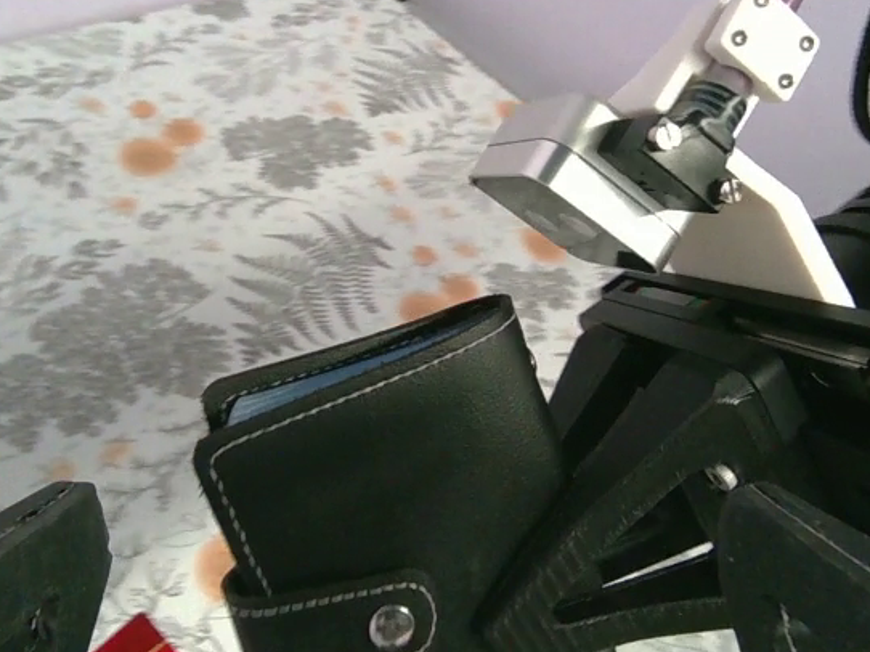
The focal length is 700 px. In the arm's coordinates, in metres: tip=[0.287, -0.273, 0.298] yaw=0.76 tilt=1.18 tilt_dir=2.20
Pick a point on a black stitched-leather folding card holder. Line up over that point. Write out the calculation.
Black stitched-leather folding card holder: at (386, 479)
Where the gripper would land: (318, 646)
Error right in the image ≈ 0.008 m
Error up in the image ≈ 0.027 m
Image right, in the arm's axes = (cos(yaw), sin(yaw)) = (cos(0.76), sin(0.76)) = (0.725, 0.689)
Image up, in the arm's axes = (-sin(yaw), cos(yaw)) = (-0.689, 0.725)
Move = error right * image right + error up * image up = 0.008 * (0.725, 0.689) + 0.027 * (-0.689, 0.725) = (-0.013, 0.025) m
New position = tip + move = (0.287, -0.273) + (-0.013, 0.025) = (0.274, -0.248) m
Distance to move = sqrt((-0.013)^2 + 0.025^2) = 0.028 m
Lined up to begin with (within 0.02 m)? 0.028 >= 0.02, so no
